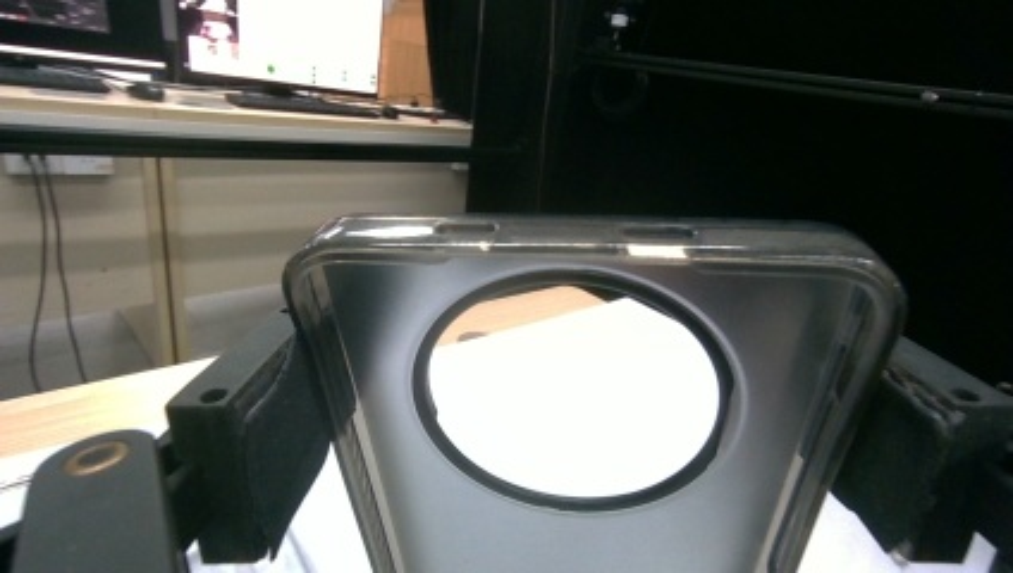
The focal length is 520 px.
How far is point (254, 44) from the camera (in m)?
1.562
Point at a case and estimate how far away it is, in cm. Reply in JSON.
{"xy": [782, 292], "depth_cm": 6.8}
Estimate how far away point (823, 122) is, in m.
1.174
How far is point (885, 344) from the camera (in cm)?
6.8
